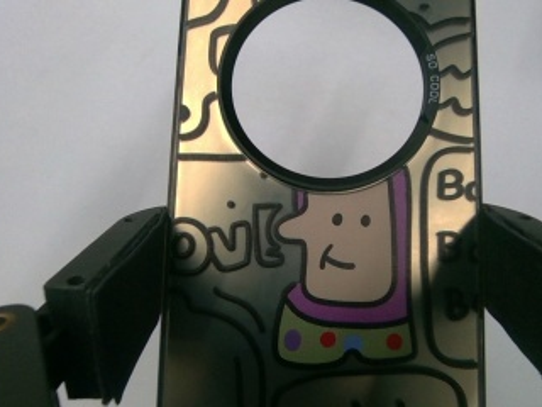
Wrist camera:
Estimate the camera's range to the point at (332, 150). (in centimetres) Number only.
20.0
Q: distance between the point at (393, 389) and the point at (224, 216) (centimetres)? Number only.
5.4
I want the one farther from the camera, the point at (199, 282) or the point at (70, 172).
point at (70, 172)
Where along the depth axis is the point at (149, 380), counting from the camera (centimetres)? Number only.
16.5
camera to the point at (393, 389) distance pls
(in centimetres) Number only.
8.0
